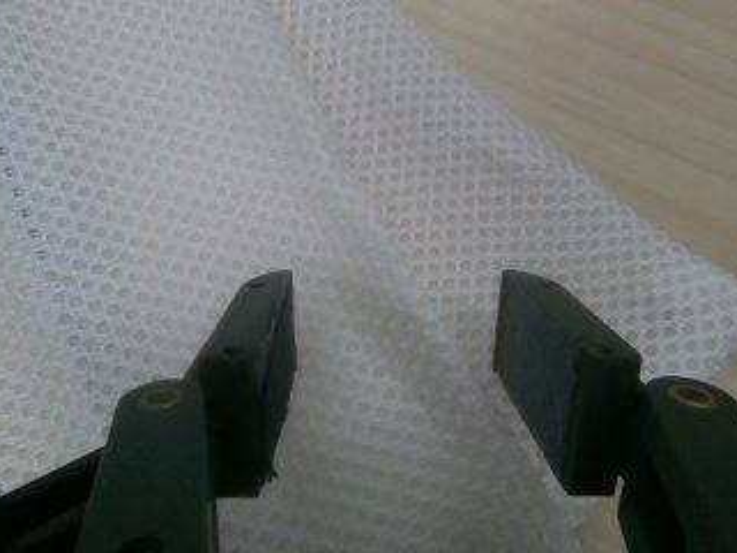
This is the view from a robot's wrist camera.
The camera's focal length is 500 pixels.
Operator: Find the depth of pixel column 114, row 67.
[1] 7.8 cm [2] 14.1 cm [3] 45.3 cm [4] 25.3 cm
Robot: 2
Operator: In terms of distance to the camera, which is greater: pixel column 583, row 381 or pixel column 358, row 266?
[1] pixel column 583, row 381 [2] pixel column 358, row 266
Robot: 2
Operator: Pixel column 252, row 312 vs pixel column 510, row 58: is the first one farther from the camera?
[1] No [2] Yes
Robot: 1
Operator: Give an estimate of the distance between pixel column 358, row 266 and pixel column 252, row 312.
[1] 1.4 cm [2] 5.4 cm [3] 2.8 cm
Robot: 2
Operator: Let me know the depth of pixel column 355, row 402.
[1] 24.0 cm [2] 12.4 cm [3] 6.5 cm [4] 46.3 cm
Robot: 2
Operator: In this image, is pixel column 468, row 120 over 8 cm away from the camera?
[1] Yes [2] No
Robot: 1
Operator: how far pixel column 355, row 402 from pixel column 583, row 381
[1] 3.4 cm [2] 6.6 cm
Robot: 2
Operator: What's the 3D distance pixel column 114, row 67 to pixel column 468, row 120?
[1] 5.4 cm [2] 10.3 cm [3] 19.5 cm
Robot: 2
